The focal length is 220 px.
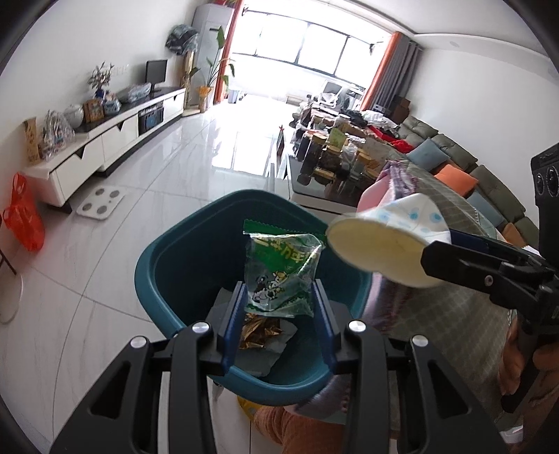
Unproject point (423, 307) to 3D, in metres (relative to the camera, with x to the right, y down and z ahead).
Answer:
(0.099, 0.051, 0.117)

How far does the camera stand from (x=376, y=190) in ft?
1.547

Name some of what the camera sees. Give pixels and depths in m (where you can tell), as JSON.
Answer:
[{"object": "floor scale", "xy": [101, 206], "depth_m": 0.965}, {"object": "sofa", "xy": [494, 191]}, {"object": "orange bag", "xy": [24, 217]}, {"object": "cup", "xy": [384, 244], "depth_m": 0.107}, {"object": "open teal bin", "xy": [164, 244], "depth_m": 0.184}, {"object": "green snack wrapper", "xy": [279, 272], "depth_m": 0.126}]

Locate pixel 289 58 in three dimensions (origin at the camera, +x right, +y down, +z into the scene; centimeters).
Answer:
(20.8, -375.4, 350.5)

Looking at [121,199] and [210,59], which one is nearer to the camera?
[121,199]

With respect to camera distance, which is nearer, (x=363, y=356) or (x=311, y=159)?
(x=363, y=356)

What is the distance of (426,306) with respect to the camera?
11.8cm

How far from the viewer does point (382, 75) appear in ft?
8.314

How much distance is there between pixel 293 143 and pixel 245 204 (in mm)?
1127

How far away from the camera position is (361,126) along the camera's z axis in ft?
7.764

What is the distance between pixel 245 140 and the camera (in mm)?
2097

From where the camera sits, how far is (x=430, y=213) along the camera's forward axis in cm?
12.2

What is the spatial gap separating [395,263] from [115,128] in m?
1.729

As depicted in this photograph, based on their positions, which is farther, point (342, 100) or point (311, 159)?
point (342, 100)

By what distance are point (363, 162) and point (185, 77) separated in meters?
2.624

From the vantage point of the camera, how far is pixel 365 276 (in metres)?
0.211

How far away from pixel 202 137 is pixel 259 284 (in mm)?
2227

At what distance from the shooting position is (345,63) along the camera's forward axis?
3.472m
